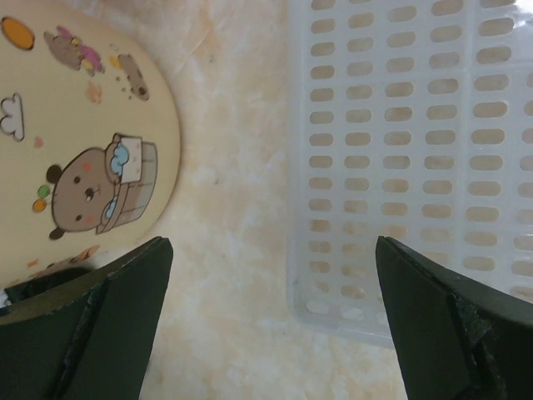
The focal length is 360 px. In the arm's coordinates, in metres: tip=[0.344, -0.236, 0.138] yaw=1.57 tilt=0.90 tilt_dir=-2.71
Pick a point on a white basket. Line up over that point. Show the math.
White basket: at (456, 92)
Where the gripper would land: (353, 216)
Offset right in the picture ≈ 0.064 m
Offset up in the picture ≈ 0.080 m
Picture right, in the arm's axes = (cos(yaw), sin(yaw)) = (cos(1.57), sin(1.57)) = (0.001, 1.000)
Picture up, in the arm's axes = (-sin(yaw), cos(yaw)) = (-1.000, 0.001)
Move = offset right × picture right + offset up × picture up = 0.064 × (0.001, 1.000) + 0.080 × (-1.000, 0.001) = (-0.080, 0.064) m
Target = tip + move = (0.344, -0.236) + (-0.080, 0.064) = (0.264, -0.172) m
Distance to move = √((-0.080)² + 0.064²) = 0.102 m
Lined up already (within 0.02 m)? 0.102 ≥ 0.02, so no
